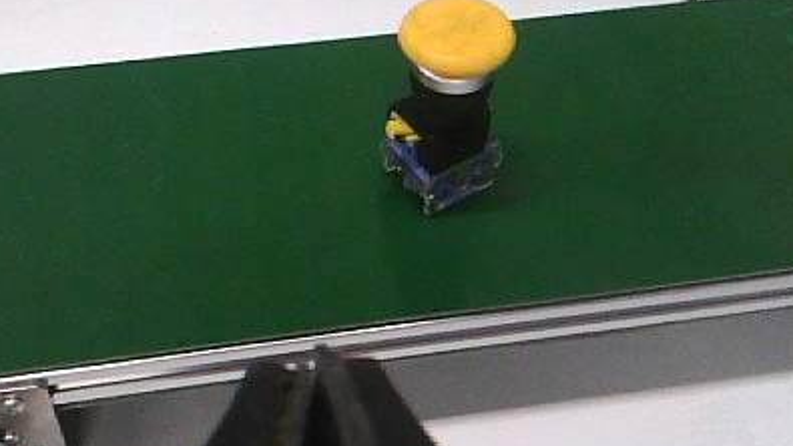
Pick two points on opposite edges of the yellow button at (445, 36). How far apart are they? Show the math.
True size ~ 3.8 cm
Endpoints: (398, 36), (516, 36)
Apparent size = 516 - 398 = 118 px
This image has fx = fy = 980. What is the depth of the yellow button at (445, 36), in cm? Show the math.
Distance = focal length * true size / apparent size = 980 * 3.8 / 118 = 31.6 cm
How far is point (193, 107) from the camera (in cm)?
40.5
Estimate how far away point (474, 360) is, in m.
0.408
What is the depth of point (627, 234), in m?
0.360
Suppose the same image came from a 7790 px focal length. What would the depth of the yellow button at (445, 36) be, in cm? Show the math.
Distance = focal length * true size / apparent size = 7790 * 3.8 / 118 = 250.9 cm
